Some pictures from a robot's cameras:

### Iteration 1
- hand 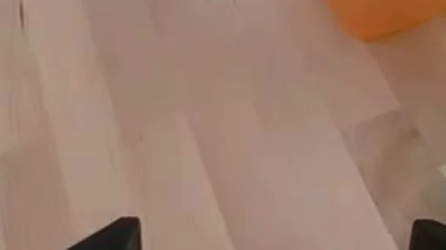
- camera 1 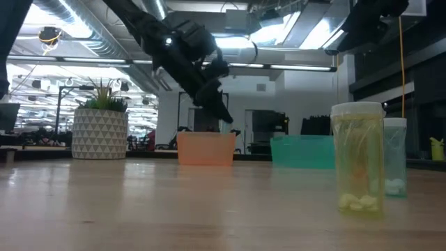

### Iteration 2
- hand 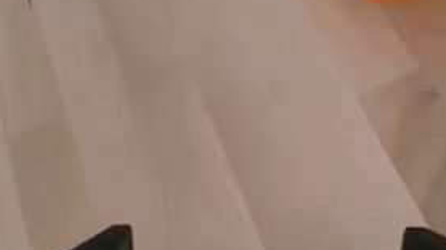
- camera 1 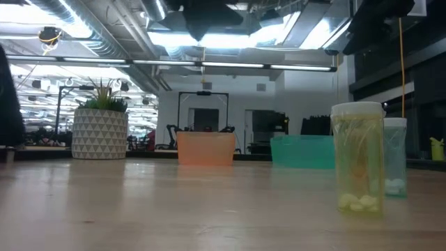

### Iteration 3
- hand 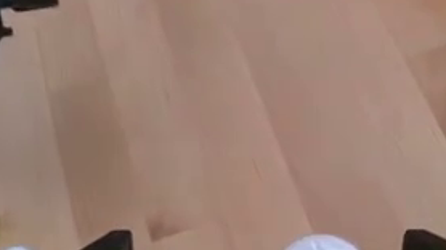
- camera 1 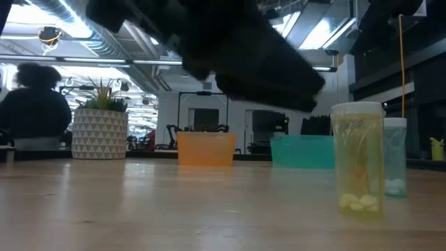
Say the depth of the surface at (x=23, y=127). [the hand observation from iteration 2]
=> Looking through the camera, the surface at (x=23, y=127) is about 38.4 cm away.
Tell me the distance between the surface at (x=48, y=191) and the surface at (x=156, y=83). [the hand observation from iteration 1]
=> The segment joining the surface at (x=48, y=191) and the surface at (x=156, y=83) has a length of 11.0 cm.
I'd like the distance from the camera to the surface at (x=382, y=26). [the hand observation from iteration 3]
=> The surface at (x=382, y=26) is at a depth of 35.0 cm.
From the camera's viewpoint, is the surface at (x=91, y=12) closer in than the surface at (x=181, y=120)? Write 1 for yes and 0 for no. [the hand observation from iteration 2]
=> 0
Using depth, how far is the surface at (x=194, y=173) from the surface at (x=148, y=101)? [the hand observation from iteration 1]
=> The real-world distance between the surface at (x=194, y=173) and the surface at (x=148, y=101) is approximately 7.0 cm.
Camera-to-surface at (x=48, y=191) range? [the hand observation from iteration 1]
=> The camera is separated from the surface at (x=48, y=191) by 36.2 cm.
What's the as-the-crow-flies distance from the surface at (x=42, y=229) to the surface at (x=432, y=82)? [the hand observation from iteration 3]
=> In the real scene, the surface at (x=42, y=229) and the surface at (x=432, y=82) are separated by 27.0 cm, point to point.
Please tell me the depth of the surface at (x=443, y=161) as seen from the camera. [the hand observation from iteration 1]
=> The estimated depth of the surface at (x=443, y=161) from the camera is 34.0 cm.
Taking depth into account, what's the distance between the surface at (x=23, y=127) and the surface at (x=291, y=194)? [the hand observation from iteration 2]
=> Going straight from the surface at (x=23, y=127) to the surface at (x=291, y=194) covers 20.2 cm.
